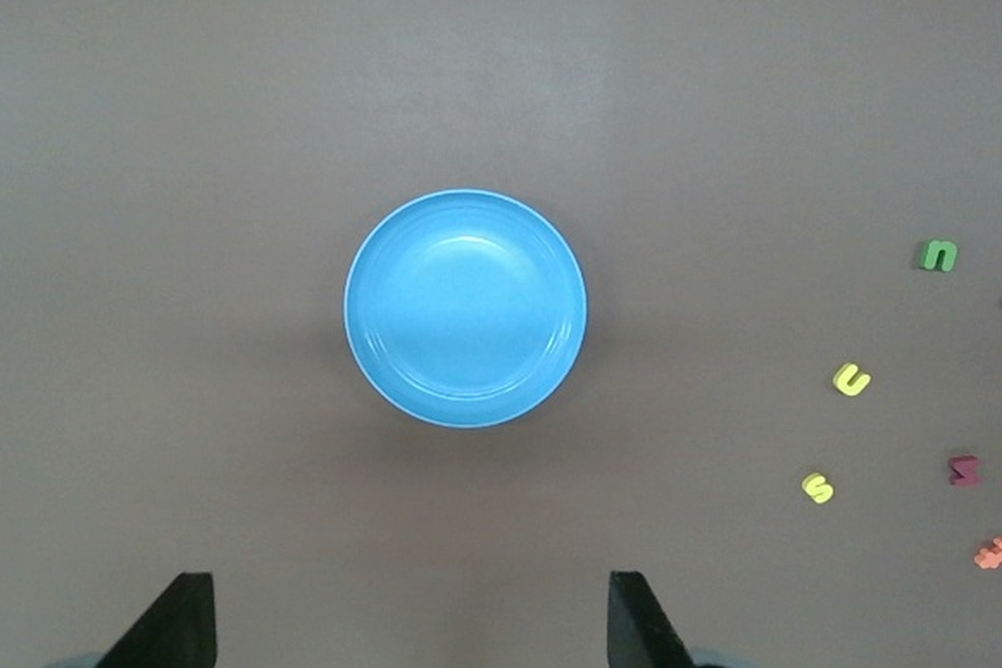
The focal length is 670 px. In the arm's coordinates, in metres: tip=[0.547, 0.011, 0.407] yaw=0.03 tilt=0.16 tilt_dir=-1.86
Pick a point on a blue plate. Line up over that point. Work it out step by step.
Blue plate: pixel (463, 301)
Going straight down, the gripper lands at: (466, 293)
Error right in the picture ~ -0.003 m
Error up in the picture ~ -0.006 m
Picture right, in the arm's axes = (cos(yaw), sin(yaw)) = (cos(0.03), sin(0.03)) = (1.000, 0.030)
Picture up, in the arm's axes = (-sin(yaw), cos(yaw)) = (-0.030, 1.000)
Move = error right * picture right + error up * picture up = -0.003 * (1.000, 0.030) + (-0.006) * (-0.030, 1.000) = (-0.003, -0.006) m
New position = tip + move = (0.547, 0.011) + (-0.003, -0.006) = (0.544, 0.005) m
Length of the move = sqrt((-0.003)**2 + (-0.006)**2) = 0.007 m
Lined up before the move (within 0.02 m)? 0.007 < 0.02, so yes
